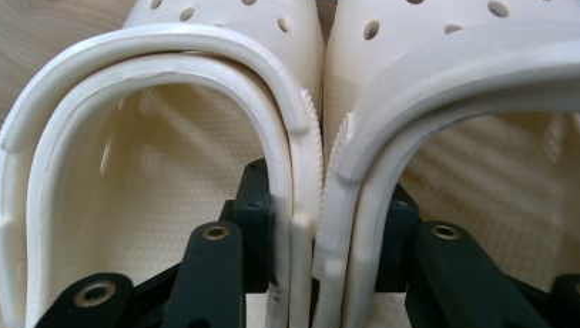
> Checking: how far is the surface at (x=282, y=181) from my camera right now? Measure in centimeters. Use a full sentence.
The surface at (x=282, y=181) is at a depth of 8.2 cm.
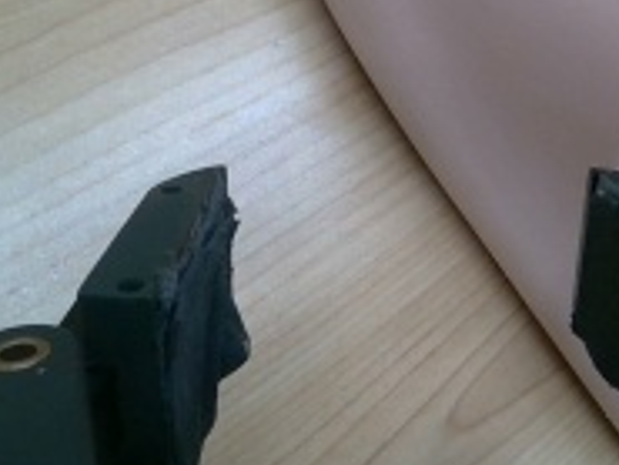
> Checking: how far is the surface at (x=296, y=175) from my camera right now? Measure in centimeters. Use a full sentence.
The surface at (x=296, y=175) is at a depth of 17.4 cm.
